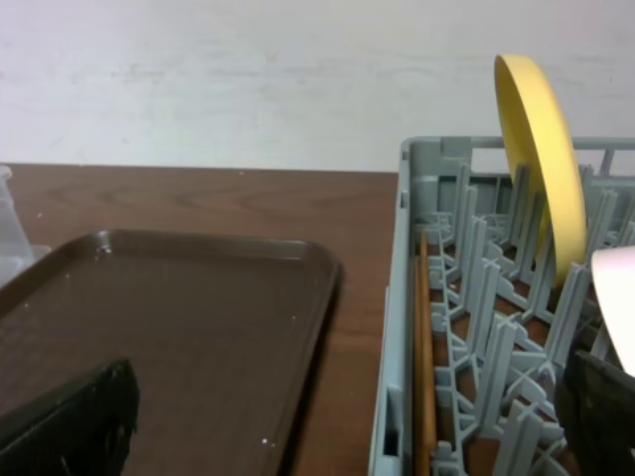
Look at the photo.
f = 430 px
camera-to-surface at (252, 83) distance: 578 millimeters
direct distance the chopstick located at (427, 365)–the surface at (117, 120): 589 millimeters
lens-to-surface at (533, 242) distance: 356 millimeters
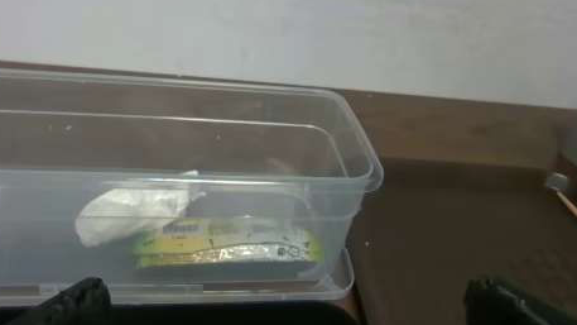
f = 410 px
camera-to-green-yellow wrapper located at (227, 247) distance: 278 millimeters
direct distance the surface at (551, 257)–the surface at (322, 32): 389 millimeters
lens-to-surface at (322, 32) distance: 576 millimeters
